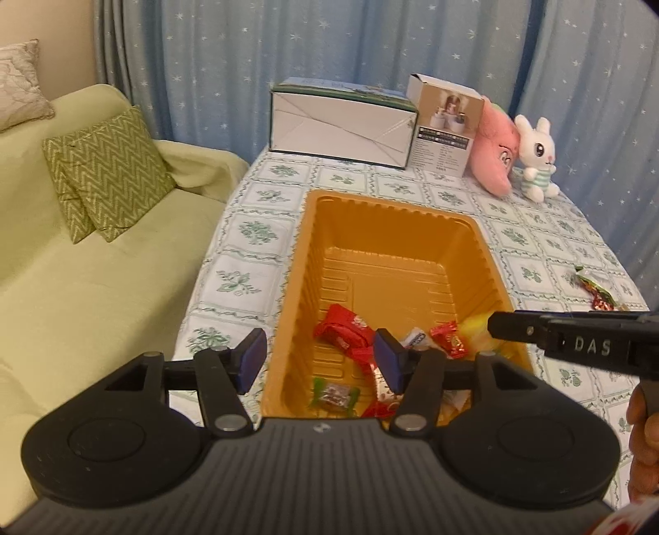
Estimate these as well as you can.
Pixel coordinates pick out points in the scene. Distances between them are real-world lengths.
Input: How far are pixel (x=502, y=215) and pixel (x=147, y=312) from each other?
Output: around 82.3 centimetres
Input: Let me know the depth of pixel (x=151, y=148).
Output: around 94.9 centimetres
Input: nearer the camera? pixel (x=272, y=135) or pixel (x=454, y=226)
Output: pixel (x=454, y=226)
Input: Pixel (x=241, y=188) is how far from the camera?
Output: around 46.4 centimetres
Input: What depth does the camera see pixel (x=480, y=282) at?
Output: around 30.2 centimetres
